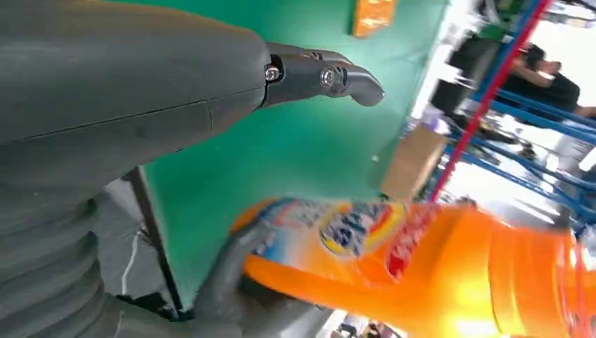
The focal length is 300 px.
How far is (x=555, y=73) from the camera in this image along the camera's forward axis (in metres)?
2.637

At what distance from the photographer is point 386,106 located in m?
0.768

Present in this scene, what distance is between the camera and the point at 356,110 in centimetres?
63.6

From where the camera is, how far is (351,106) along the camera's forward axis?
60.6cm

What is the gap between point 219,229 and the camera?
45.4 cm
